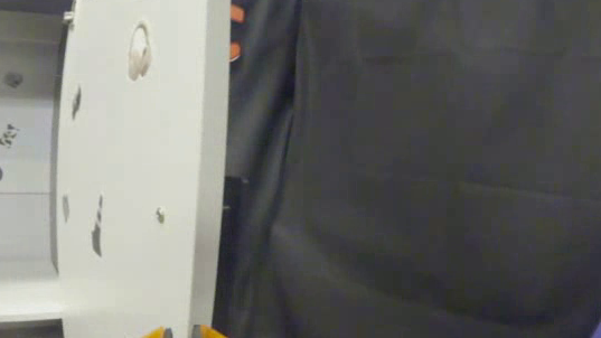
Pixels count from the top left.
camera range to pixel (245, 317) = 41 inches
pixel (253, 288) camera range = 41 inches
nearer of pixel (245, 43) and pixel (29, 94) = Pixel (29, 94)
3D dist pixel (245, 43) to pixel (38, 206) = 29 inches
